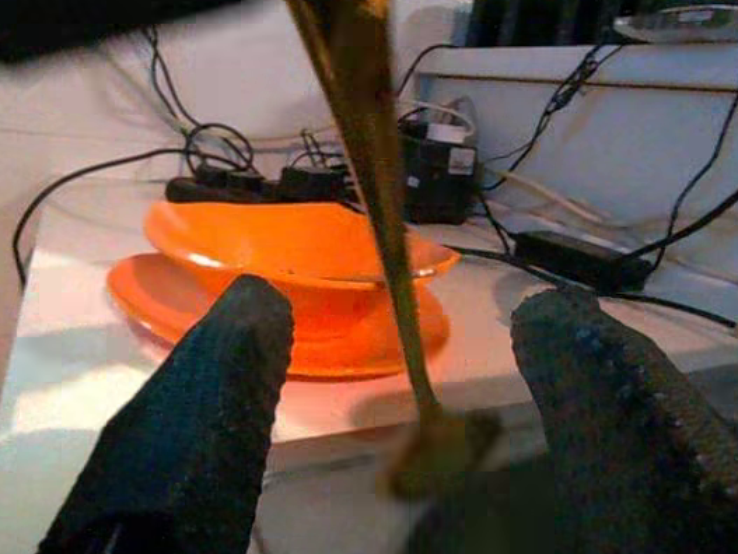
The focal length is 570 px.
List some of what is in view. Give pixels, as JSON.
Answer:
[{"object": "thin gold utensil", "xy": [369, 158]}]

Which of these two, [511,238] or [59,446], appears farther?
[511,238]

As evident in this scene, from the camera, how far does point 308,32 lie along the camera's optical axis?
97mm

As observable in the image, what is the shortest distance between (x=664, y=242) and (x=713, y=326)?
0.082 m

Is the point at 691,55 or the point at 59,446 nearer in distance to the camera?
the point at 59,446

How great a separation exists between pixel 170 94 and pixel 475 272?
18.80 inches

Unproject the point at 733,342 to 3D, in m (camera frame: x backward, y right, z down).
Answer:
(-0.439, 0.287, 0.051)

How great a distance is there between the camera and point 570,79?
59.6cm

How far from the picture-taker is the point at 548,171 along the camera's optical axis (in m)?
0.646

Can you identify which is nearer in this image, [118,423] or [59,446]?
[118,423]

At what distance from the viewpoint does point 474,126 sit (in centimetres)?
75.1

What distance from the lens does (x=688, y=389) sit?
0.232ft

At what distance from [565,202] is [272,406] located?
586mm

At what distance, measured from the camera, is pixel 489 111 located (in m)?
0.746

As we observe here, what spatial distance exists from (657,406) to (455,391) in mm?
253

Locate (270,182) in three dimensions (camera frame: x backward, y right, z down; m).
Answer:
(-0.643, -0.113, -0.108)

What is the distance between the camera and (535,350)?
9.7 centimetres

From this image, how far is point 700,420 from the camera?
0.066 meters
